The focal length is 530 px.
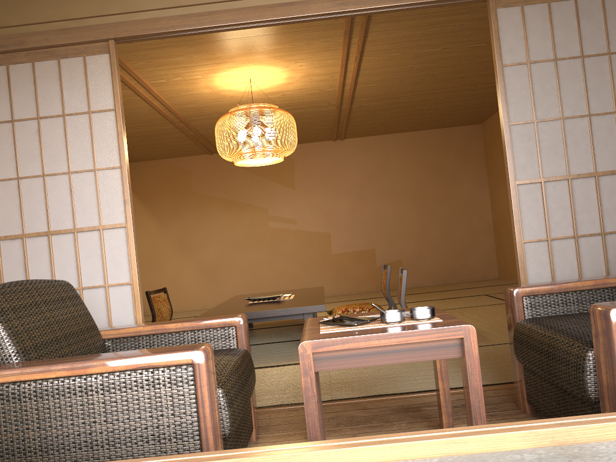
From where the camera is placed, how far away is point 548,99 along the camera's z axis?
138 inches

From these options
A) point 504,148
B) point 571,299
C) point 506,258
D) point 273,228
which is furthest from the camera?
point 273,228

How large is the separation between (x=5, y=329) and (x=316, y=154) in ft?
23.8

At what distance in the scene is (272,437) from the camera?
7.44 ft

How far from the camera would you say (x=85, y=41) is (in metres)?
2.69

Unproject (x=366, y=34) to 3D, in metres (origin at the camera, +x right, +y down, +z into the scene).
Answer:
(0.48, -1.71, 4.42)

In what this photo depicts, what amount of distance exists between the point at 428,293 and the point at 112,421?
6396 mm

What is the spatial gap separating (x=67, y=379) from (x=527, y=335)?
161 cm

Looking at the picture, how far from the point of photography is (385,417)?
236cm

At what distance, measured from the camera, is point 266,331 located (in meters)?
5.40

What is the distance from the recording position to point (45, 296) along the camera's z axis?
1970mm

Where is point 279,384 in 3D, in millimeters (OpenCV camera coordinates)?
(-170, 848, 3175)

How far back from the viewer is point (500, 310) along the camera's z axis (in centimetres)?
516

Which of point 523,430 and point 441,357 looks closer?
point 523,430

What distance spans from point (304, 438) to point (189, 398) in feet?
2.84

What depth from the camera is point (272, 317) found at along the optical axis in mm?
4144

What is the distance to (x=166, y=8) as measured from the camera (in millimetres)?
2744

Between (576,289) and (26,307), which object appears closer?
(26,307)

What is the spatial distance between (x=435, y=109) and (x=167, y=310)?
14.5 feet

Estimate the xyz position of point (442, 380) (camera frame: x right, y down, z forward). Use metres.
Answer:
(0.52, 0.54, 2.07)

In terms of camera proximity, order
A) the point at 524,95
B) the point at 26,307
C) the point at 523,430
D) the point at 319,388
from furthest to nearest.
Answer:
the point at 524,95 > the point at 319,388 > the point at 26,307 > the point at 523,430

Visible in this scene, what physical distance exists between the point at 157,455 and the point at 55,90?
2.99m

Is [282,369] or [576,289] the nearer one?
[576,289]
